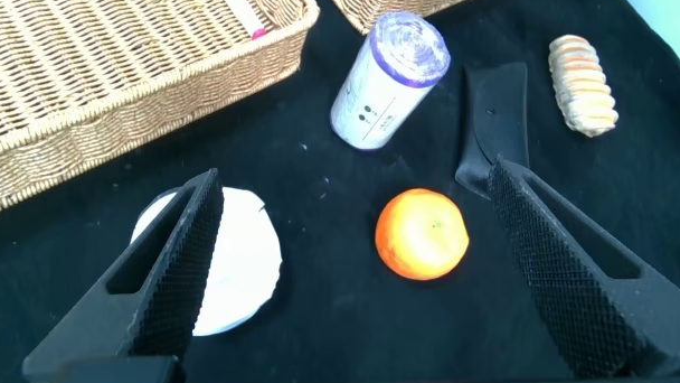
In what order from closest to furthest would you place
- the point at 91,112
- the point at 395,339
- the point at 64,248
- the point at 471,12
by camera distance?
the point at 91,112 < the point at 64,248 < the point at 395,339 < the point at 471,12

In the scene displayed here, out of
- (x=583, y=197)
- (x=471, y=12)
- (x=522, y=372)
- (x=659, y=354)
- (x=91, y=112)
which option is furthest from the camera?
(x=471, y=12)

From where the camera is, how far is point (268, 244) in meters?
0.259

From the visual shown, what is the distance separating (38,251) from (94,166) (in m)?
0.070

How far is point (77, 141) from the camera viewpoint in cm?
23.4

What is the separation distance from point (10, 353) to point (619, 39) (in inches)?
31.76

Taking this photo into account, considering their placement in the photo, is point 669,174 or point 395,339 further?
point 669,174

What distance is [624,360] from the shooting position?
74mm

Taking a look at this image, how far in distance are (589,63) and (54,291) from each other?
1.987 feet

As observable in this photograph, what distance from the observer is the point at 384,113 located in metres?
0.293

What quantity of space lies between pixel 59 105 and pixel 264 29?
0.605 ft

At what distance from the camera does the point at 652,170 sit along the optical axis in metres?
0.486

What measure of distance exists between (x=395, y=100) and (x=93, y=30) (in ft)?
0.850

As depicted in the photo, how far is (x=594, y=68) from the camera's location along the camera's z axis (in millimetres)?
465

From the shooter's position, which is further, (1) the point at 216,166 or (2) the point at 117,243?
(1) the point at 216,166

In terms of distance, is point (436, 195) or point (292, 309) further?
point (436, 195)

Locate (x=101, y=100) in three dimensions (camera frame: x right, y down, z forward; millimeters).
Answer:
(-154, -59, 224)

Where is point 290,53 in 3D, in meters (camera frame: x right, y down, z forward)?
(-0.045, -0.124, 0.322)

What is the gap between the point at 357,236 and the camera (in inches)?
12.38

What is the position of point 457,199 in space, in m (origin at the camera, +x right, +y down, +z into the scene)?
(0.117, 0.008, 0.364)

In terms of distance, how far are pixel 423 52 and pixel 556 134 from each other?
0.280 meters

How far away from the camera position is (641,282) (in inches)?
3.18

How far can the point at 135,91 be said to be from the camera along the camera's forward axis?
0.769 ft
